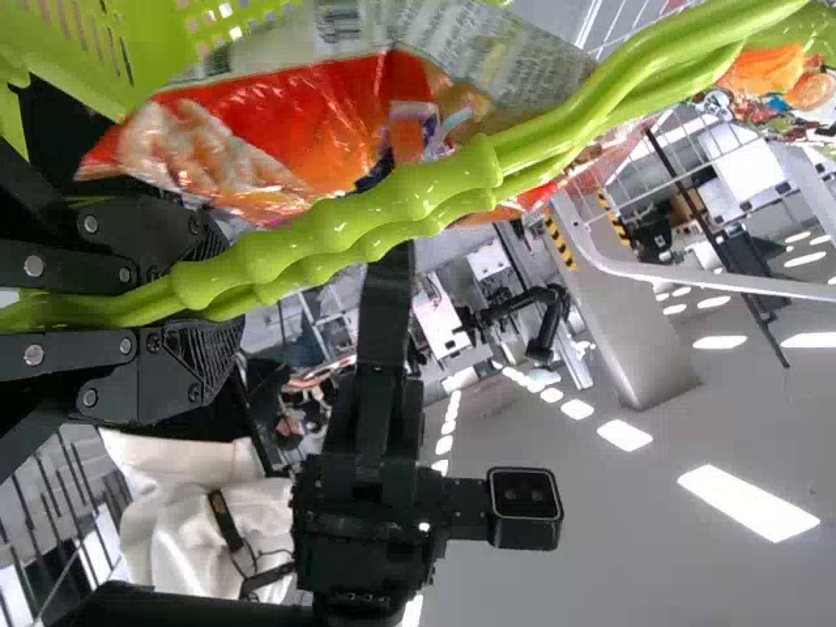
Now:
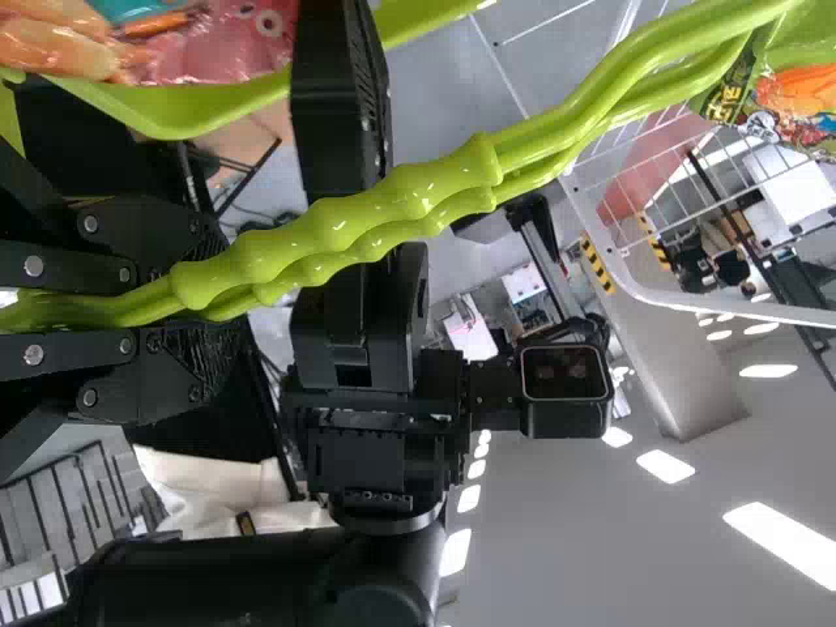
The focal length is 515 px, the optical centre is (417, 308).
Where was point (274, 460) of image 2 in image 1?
[247, 440]
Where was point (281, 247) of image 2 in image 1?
moved
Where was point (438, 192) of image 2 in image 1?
moved
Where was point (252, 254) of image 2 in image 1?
moved
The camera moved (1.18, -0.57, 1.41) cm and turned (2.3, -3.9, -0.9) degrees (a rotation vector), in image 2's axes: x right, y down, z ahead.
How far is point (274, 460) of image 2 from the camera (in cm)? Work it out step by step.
Match in image 1: (247, 440)
Lens distortion: small
Without the rotation = (247, 440) rotated by (-2.3, 3.9, 0.9) degrees = (281, 457)
Parallax in x = 281 − 274 = 7 px, too small to triangulate
Estimated depth ≈ 117.1 cm
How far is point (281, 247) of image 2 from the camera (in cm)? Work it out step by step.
Match in image 1: it moved, so can't triangulate
Estimated depth ≈ 12.7 cm
